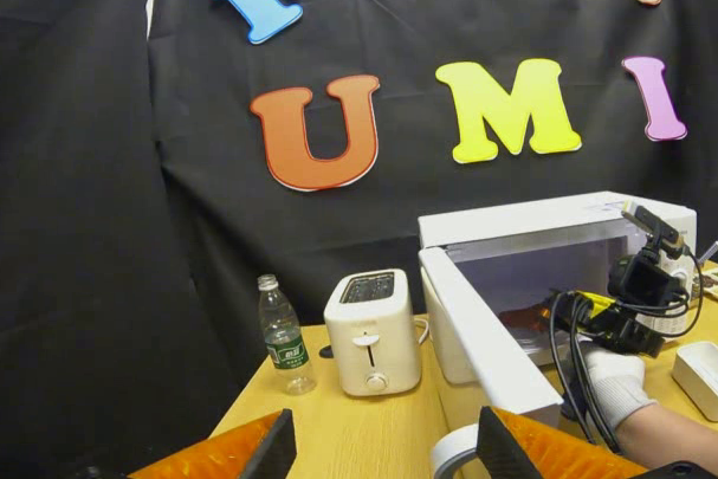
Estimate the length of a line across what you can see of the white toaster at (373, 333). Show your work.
True size ~ 11.4 cm
Endpoints: (330, 340), (413, 327)
Size in pixels = sqrt((413 - 330)**2 + (340 - 327)**2) = 84 px
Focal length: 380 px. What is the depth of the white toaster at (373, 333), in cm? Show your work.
Depth = focal length * true size / size in pixels = 380 * 11.4 / 84 = 51.6 cm
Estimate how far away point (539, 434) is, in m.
0.111
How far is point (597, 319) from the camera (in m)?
0.324
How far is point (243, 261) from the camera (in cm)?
84.9
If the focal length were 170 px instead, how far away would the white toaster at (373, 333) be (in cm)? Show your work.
Depth = focal length * true size / size in pixels = 170 * 11.4 / 84 = 23.1 cm
